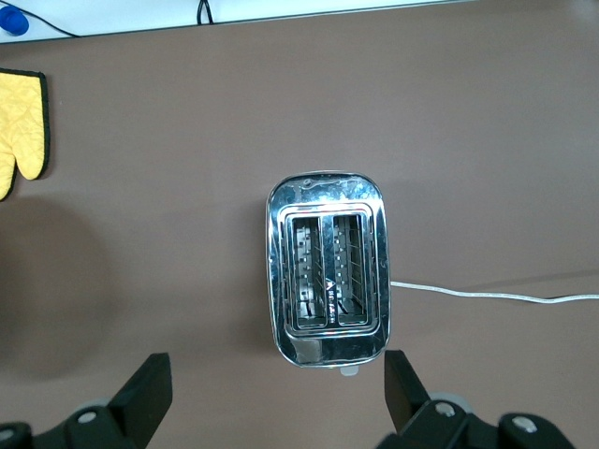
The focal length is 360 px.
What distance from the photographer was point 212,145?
63.0cm

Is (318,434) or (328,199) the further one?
(318,434)

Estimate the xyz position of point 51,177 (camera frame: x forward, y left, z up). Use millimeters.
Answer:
(620, 434, 84)

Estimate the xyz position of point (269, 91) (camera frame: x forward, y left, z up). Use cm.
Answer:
(63.3, 5.7, 23.6)

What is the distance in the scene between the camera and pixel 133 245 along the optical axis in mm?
625

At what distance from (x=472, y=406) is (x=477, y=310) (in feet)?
0.567

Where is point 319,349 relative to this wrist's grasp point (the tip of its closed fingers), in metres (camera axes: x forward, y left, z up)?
(0.286, -0.033, -0.094)

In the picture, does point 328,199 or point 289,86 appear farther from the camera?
point 289,86

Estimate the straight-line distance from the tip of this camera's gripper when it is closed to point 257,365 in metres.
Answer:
0.506

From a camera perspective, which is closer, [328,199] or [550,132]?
[328,199]

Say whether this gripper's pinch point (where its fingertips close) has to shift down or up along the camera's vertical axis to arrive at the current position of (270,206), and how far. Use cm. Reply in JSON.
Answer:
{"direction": "up", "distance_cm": 8.4}

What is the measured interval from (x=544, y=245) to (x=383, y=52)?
45.0cm

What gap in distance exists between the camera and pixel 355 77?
638mm

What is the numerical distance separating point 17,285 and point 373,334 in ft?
1.974

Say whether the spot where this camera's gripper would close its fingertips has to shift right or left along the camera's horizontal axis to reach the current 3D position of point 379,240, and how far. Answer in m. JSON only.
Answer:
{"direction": "right", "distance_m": 0.109}

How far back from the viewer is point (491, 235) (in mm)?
644

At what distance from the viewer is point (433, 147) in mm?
641

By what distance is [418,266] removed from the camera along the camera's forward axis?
0.639 meters

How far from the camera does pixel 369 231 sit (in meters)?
0.460

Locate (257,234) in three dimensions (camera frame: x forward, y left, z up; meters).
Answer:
(0.631, 0.076, -0.014)

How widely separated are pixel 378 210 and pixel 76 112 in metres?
0.545

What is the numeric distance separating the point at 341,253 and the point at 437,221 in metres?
0.211

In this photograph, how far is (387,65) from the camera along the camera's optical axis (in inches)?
25.18

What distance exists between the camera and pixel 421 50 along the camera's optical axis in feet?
2.105

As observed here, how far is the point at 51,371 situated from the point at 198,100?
0.533 meters
